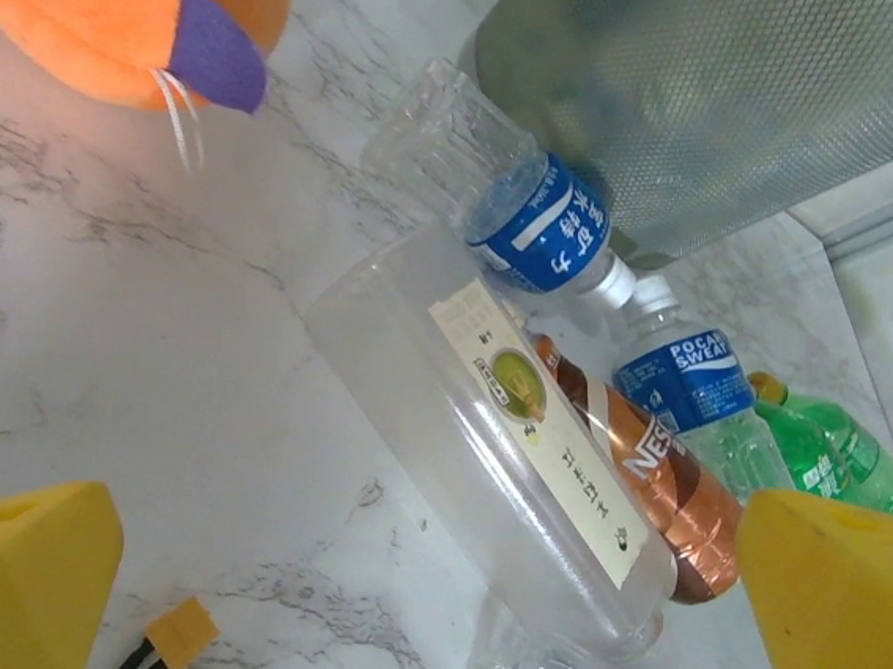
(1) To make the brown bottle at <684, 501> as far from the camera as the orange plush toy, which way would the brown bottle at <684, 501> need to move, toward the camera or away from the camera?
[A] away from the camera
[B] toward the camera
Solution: B
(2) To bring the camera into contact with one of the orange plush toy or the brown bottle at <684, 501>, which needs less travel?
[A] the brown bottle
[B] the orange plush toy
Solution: B
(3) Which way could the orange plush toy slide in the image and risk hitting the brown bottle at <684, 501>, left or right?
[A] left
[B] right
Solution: B
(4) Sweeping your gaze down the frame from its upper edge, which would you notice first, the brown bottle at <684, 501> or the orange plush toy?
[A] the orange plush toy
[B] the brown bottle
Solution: A
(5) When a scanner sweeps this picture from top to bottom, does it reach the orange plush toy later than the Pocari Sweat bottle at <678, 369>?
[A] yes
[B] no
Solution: B
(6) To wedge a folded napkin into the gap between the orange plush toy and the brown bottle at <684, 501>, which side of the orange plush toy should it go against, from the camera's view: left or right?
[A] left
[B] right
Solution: B
